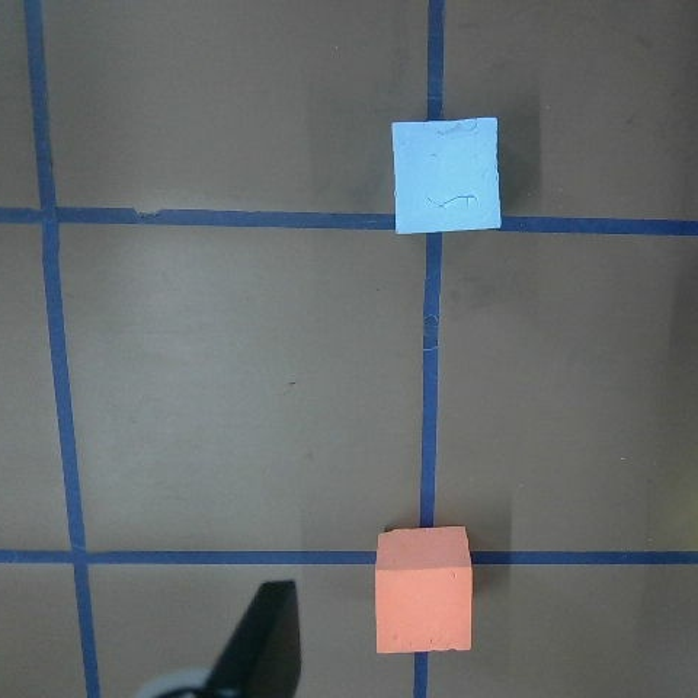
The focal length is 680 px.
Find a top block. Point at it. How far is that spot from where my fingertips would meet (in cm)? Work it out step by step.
Where the fingertips would meet: at (499, 592), depth ≈ 16.0 cm
Top block: at (444, 159), depth ≈ 37.5 cm
Ahead = object depth - fingertip depth = 37.5 - 16.0 = 21.5 cm
Right of the fingertips ≈ -1.5 cm
Down from the fingertips ≈ -16.3 cm
Distance = √(ahead² + right² + down²) = √(21.5² + (-1.5)² + (-16.3)²) = 27.0 cm
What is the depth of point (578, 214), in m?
0.443
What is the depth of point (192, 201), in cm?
43.0
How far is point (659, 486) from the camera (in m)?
0.486
